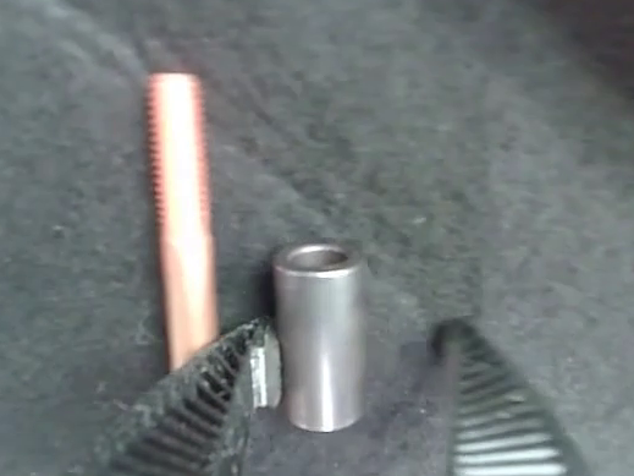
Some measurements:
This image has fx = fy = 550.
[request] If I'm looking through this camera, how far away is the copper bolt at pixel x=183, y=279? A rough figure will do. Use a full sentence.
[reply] From where the picture was taken, the copper bolt at pixel x=183, y=279 is about 12 cm away.
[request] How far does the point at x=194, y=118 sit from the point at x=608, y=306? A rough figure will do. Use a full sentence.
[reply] Measured point to point, the point at x=608, y=306 and the point at x=194, y=118 are 10 cm apart.
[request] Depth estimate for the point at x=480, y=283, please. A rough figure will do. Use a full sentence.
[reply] By my estimate, the point at x=480, y=283 is 13 cm from the camera.
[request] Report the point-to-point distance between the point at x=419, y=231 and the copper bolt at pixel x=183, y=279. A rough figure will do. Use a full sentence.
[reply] The copper bolt at pixel x=183, y=279 lies at a distance from the point at x=419, y=231 of about 5 cm.
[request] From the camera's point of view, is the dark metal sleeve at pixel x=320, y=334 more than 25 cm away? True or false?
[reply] False.
